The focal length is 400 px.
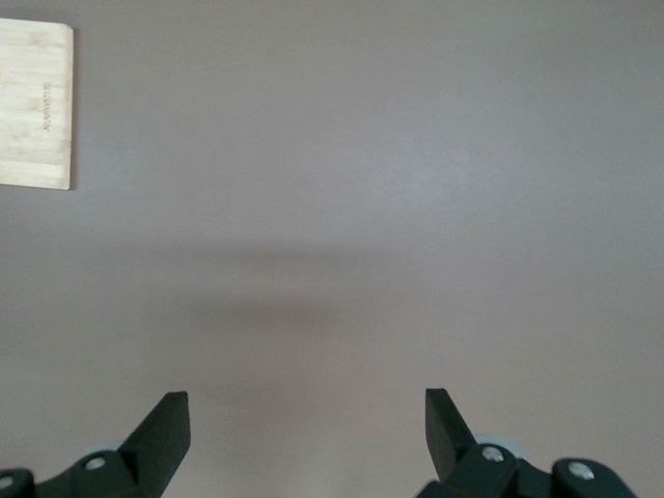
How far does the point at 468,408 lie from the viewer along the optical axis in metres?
0.62

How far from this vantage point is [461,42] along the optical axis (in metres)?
0.56

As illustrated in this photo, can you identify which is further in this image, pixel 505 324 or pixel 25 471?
pixel 505 324

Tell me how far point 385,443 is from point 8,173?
0.72 m

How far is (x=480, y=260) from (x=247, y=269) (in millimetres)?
350

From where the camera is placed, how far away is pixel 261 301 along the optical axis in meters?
0.62

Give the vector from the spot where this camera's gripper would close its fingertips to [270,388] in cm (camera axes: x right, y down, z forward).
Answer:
(-9.1, 15.8, 47.0)

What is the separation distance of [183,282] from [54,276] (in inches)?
8.36

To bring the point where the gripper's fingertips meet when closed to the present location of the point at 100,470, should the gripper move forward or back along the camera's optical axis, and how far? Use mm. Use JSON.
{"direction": "back", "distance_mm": 63}

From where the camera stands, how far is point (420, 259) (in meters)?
0.60

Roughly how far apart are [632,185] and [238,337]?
62.3 cm

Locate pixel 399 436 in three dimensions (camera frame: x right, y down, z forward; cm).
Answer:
(10.3, 29.2, 62.9)

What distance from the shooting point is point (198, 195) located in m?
0.61

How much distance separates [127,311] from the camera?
635 mm

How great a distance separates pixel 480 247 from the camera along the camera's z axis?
590 millimetres

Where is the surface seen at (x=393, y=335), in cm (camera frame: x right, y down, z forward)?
(9.0, 13.0, 61.2)

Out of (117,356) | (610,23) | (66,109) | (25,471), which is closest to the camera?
(25,471)

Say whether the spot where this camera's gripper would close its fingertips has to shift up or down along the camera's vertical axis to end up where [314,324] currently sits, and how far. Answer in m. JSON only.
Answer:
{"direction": "down", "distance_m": 0.053}

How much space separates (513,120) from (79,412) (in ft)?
2.69

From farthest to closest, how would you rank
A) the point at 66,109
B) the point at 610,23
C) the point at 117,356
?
the point at 117,356, the point at 66,109, the point at 610,23

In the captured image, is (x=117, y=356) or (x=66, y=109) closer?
(x=66, y=109)

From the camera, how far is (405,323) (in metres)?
0.61

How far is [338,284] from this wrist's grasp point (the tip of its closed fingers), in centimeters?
44.6

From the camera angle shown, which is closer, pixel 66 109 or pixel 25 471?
pixel 25 471

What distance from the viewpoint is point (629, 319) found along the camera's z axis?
588 millimetres

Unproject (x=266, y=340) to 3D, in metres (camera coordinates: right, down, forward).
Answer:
(-0.107, 0.140, 0.625)

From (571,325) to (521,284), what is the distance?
9.7cm
